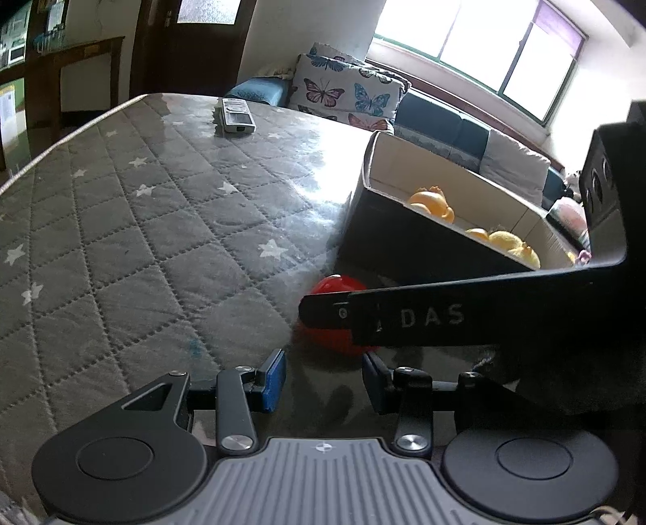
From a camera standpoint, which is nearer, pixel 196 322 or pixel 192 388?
pixel 192 388

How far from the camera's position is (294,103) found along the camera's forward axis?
4.545 feet

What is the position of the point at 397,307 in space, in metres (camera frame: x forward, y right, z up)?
(0.093, 0.023, -0.007)

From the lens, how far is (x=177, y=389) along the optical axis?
0.266 feet

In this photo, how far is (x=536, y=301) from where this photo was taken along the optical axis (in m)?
0.068

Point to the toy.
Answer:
(337, 284)

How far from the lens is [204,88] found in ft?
5.588

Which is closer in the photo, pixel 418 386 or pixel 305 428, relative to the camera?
pixel 418 386

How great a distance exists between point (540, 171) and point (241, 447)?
244.2 cm

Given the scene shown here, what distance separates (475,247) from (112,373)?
25.8 cm

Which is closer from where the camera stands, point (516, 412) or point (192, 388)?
point (516, 412)

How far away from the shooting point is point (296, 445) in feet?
0.201

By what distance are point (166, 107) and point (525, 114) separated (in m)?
3.184

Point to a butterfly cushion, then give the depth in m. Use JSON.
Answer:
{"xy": [343, 91], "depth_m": 1.361}

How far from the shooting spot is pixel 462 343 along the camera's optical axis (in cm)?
8.2

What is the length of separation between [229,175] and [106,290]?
0.611 feet

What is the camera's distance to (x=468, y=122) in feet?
5.390

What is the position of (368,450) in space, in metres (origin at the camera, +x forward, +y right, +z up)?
(0.060, 0.009, -0.037)

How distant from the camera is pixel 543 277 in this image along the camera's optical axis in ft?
0.216
